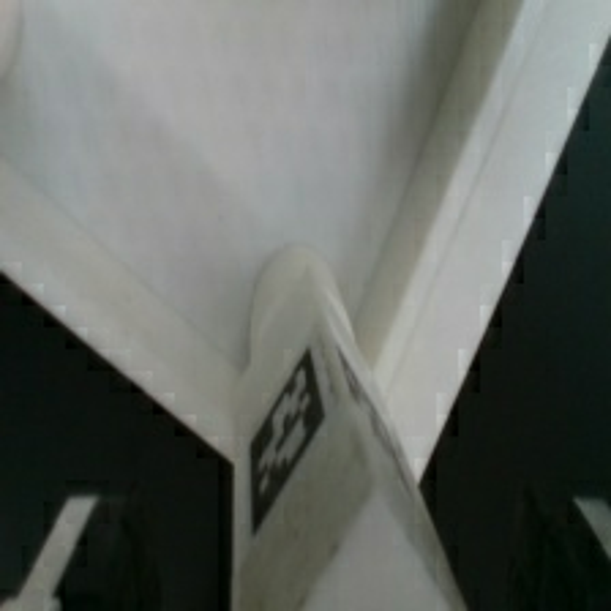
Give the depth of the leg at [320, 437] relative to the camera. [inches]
~3.2in
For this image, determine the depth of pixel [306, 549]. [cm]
~7.0cm
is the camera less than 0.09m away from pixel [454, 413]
no
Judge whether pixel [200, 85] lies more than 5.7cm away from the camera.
yes
